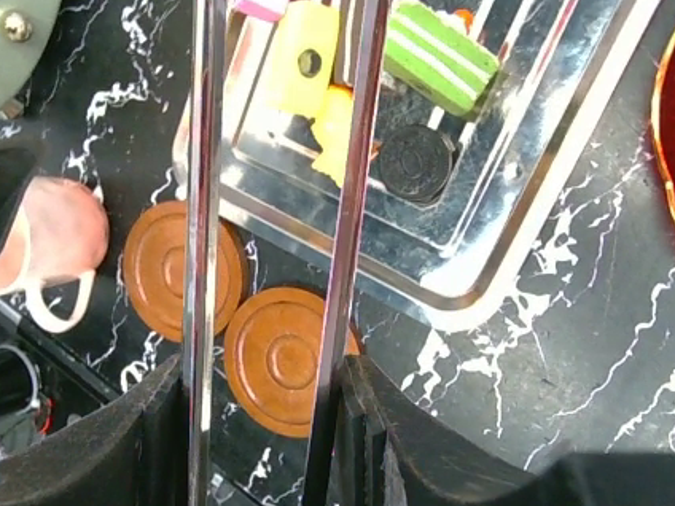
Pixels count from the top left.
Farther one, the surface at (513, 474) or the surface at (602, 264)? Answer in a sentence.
The surface at (602, 264) is more distant.

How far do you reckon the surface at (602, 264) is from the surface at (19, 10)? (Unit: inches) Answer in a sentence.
They're about 17.0 in apart.

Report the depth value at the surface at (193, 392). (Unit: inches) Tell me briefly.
About 4.6 in from the camera.

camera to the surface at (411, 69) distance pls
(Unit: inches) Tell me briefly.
Close to 13.9 in.

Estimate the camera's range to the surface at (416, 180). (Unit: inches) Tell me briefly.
About 15.5 in from the camera.

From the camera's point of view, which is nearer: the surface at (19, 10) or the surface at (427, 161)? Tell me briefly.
Closer: the surface at (427, 161)

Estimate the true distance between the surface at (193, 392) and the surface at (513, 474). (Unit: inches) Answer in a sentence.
My estimate is 2.5 in.

